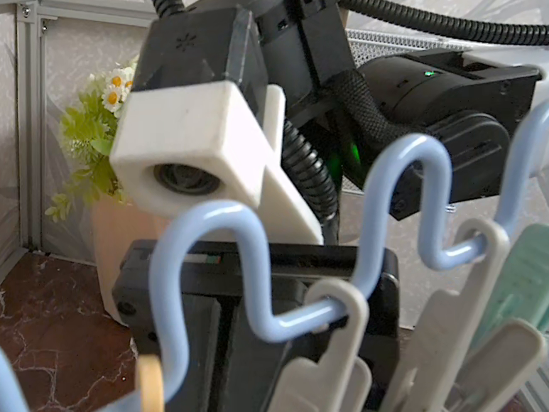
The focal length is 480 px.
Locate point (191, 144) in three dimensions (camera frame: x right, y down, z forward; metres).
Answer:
(-0.019, -0.013, 0.108)

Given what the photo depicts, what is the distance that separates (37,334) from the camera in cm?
56.5

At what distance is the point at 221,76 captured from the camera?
0.115 m

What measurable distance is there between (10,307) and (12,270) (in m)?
0.085

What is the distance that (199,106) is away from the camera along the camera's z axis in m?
0.112

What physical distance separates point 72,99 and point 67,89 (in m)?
0.016

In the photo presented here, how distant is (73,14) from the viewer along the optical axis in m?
0.622

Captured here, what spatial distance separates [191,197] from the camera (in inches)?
4.94

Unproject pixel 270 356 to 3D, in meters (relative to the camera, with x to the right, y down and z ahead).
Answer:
(-0.003, 0.042, 0.150)

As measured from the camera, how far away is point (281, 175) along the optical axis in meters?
0.139

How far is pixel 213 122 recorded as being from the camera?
0.359 ft

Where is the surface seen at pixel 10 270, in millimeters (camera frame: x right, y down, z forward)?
(-399, 93, 658)

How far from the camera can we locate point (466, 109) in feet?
0.810

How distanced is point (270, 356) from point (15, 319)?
551mm

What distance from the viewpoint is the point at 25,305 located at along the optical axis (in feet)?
1.972
